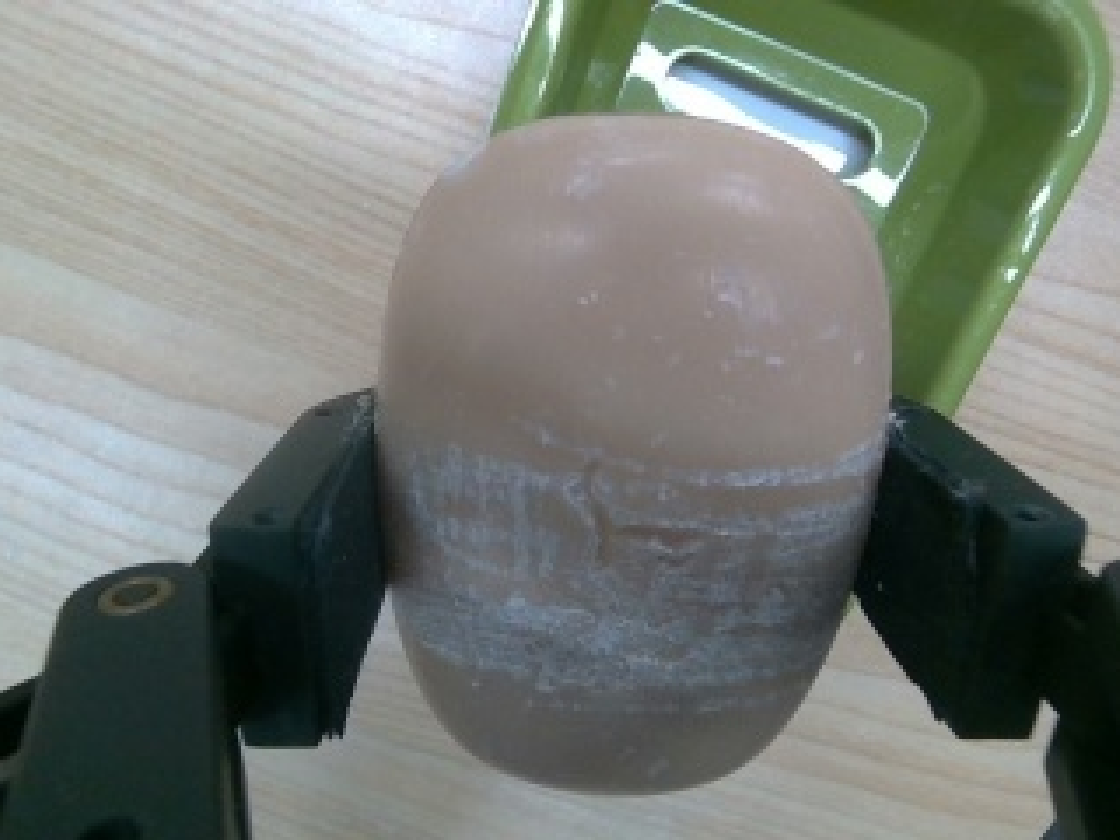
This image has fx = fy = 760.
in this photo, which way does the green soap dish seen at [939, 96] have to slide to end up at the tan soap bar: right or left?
left
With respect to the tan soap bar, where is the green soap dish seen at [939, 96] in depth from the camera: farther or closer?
farther
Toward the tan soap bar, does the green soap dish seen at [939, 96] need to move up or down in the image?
down
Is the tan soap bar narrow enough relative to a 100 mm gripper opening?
yes
